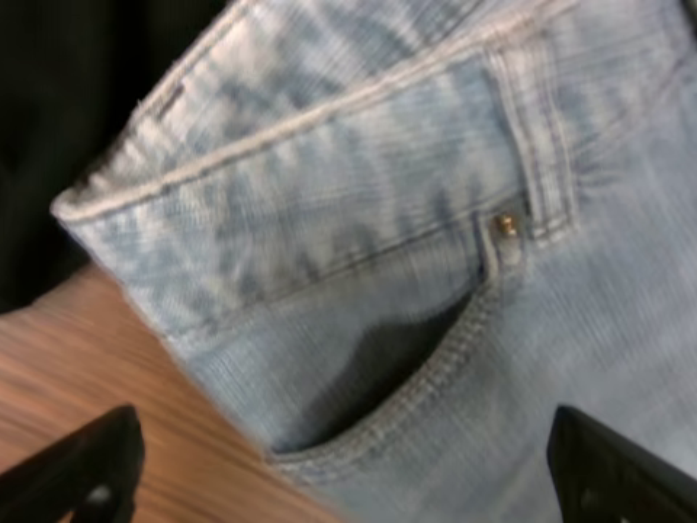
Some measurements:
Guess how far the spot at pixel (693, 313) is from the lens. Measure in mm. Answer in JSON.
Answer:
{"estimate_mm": 158}
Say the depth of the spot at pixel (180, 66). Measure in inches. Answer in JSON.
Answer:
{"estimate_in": 4.3}
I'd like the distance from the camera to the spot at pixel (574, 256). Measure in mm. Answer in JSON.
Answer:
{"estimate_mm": 143}
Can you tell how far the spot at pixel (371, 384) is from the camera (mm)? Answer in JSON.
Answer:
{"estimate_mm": 139}
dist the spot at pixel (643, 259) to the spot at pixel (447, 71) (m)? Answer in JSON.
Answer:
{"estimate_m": 0.089}
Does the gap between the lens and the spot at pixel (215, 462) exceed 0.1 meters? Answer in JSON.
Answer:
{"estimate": true}
